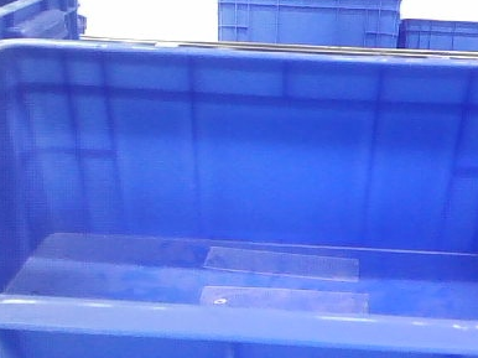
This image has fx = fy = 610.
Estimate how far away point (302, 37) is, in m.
1.44
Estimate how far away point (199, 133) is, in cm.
47.1
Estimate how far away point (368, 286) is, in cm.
47.8
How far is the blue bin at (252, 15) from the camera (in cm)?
141.3
